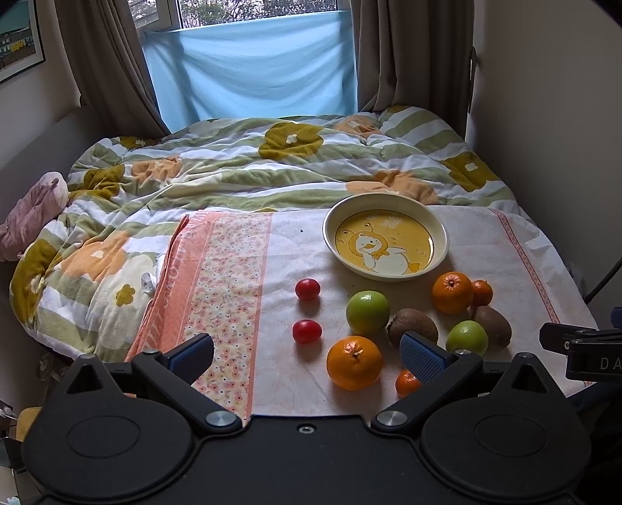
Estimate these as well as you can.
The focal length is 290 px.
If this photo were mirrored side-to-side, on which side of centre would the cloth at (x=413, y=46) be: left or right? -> left
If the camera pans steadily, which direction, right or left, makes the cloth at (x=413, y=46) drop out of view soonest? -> left
